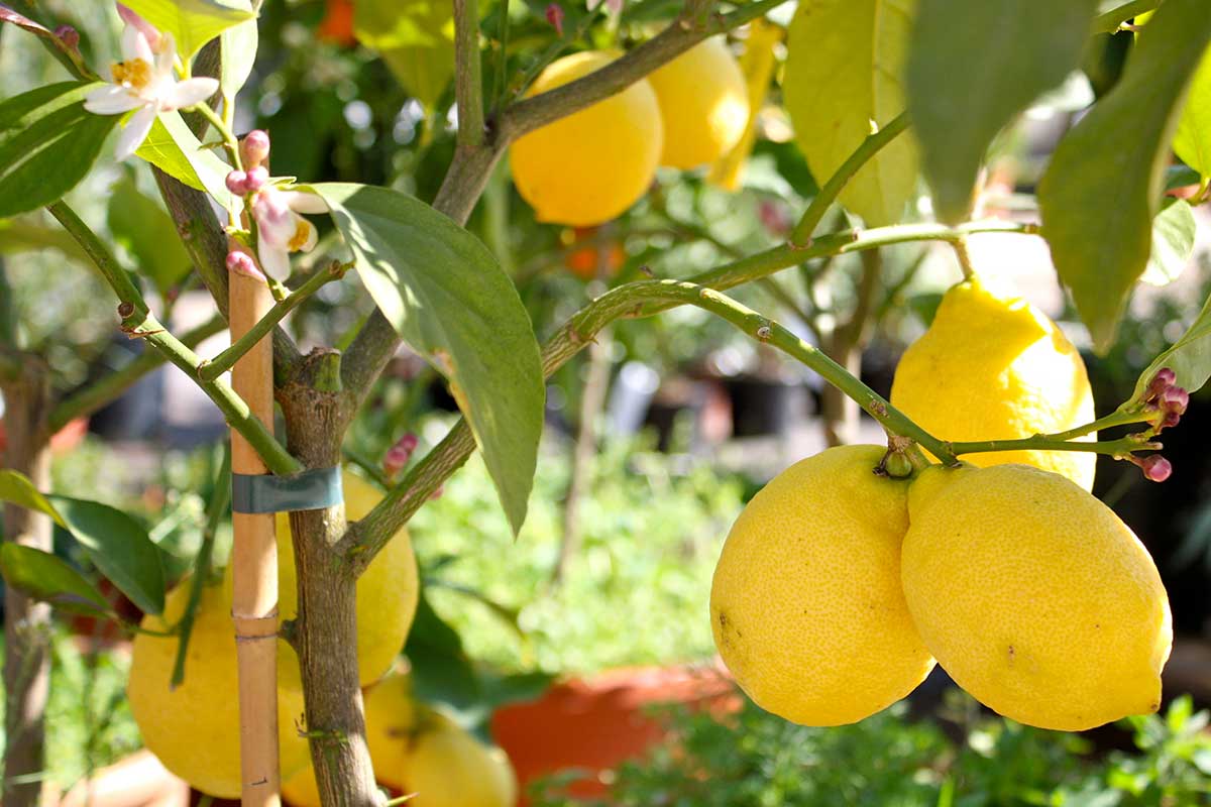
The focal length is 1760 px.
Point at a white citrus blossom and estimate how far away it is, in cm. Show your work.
Pixel: (145, 83)
Edges: (123, 158), (158, 31)
Span in the image = sqrt((158 - 123)^2 + (158 - 31)^2) = 132 px
Actual span ≈ 3.4 cm
Depth = focal length * actual span / span in the image = 1760 * 3.4 / 132 = 45.3 cm
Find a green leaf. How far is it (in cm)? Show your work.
Pixel: (454, 321)
Edges: (364, 186), (525, 520)
Span in the image = sqrt((525 - 364)^2 + (520 - 186)^2) = 371 px
Actual span ≈ 9.4 cm
Depth = focal length * actual span / span in the image = 1760 * 9.4 / 371 = 44.6 cm
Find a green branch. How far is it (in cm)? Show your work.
Pixel: (174, 346)
Edges: (49, 206), (290, 474)
Span in the image = sqrt((290 - 49)^2 + (474 - 206)^2) = 360 px
Actual span ≈ 10.3 cm
Depth = focal length * actual span / span in the image = 1760 * 10.3 / 360 = 50.4 cm
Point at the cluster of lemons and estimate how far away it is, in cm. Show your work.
Pixel: (951, 553)
Edges: (729, 666), (1092, 473)
Span in the image = sqrt((1092 - 729)^2 + (666 - 473)^2) = 411 px
Actual span ≈ 11.6 cm
Depth = focal length * actual span / span in the image = 1760 * 11.6 / 411 = 49.7 cm
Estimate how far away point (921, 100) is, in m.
0.33
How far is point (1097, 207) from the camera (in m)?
0.38
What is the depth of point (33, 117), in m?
0.46
